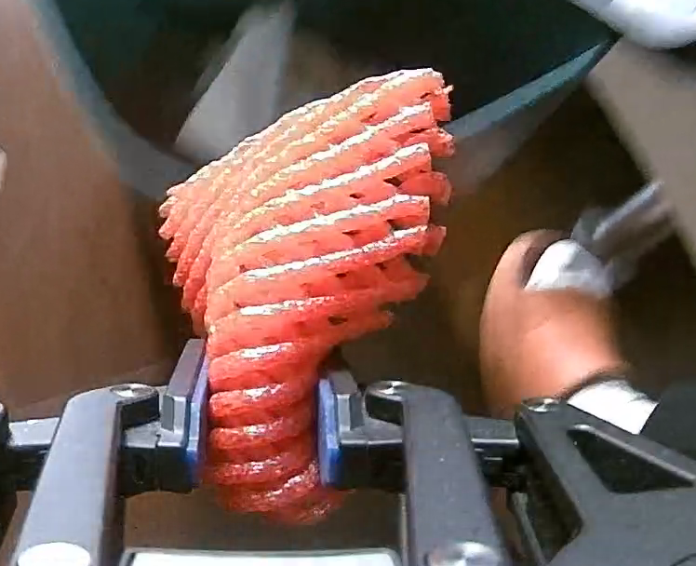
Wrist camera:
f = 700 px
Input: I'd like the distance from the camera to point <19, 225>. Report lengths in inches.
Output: 18.0
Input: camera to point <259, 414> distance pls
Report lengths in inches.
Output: 4.3
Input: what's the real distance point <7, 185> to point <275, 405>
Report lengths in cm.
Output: 43.5
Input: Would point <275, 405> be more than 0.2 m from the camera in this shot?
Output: no
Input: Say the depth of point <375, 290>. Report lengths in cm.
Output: 11.5
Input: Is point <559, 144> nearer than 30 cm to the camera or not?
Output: no
